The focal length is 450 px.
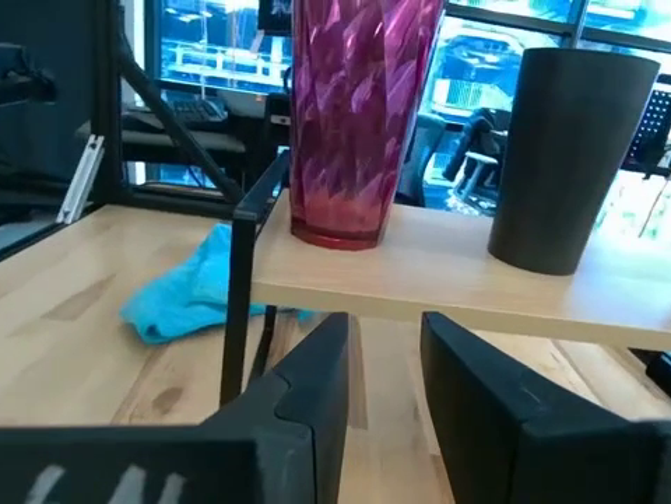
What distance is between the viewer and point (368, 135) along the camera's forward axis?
247 mm

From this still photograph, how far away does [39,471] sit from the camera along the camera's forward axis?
0.116ft

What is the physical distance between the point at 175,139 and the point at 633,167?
2.492 metres

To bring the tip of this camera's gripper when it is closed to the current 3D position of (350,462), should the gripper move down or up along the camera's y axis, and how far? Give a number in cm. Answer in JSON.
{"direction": "down", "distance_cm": 12.7}

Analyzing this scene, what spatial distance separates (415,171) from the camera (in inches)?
117.55

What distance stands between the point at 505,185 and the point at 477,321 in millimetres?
110

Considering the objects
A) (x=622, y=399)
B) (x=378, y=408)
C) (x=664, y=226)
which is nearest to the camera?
(x=378, y=408)

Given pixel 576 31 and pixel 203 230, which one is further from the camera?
pixel 576 31

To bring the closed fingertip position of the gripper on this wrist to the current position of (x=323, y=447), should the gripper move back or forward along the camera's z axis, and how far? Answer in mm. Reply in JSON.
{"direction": "back", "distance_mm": 47}

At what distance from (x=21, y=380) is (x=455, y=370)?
37.7 cm

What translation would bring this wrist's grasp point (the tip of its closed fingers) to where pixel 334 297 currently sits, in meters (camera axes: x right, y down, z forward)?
(-0.014, 0.003, 0.113)

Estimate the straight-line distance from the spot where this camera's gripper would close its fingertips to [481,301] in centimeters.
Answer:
14.1

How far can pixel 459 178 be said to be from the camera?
3823 millimetres

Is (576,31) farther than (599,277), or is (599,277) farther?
(576,31)

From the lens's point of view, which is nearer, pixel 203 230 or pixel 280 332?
pixel 280 332

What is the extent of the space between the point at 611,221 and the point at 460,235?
4.130m

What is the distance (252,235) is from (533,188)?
0.174 meters

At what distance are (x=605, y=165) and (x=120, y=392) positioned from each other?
36.8cm

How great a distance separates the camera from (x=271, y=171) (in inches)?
11.68

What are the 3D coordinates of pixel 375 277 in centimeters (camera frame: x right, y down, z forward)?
(2.2, 1.4, 24.5)

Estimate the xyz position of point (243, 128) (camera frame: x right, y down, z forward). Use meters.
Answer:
(-0.222, -0.301, 1.111)

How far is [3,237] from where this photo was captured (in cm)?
58.4

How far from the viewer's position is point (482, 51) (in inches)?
157.01

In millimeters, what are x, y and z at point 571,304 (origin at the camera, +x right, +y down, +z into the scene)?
(131, 29, 247)

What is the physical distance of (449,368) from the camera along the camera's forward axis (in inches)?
3.29

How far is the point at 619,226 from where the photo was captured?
3797 mm

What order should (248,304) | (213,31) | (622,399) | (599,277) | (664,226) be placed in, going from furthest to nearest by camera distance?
(664,226) > (213,31) > (622,399) > (599,277) > (248,304)
